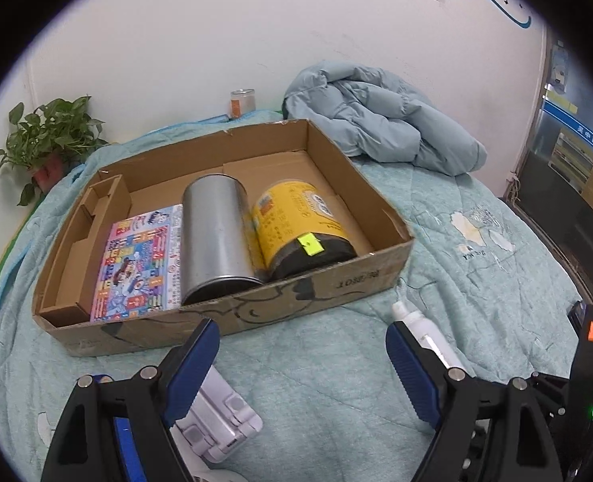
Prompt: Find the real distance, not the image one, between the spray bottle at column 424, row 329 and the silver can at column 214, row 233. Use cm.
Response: 20.7 cm

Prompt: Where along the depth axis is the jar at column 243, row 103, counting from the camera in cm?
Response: 69.9 cm

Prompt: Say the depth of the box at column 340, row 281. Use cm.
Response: 21.5 cm

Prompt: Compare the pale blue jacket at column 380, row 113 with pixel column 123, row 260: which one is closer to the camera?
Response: Pixel column 123, row 260

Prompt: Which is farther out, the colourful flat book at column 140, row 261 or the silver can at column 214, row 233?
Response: The colourful flat book

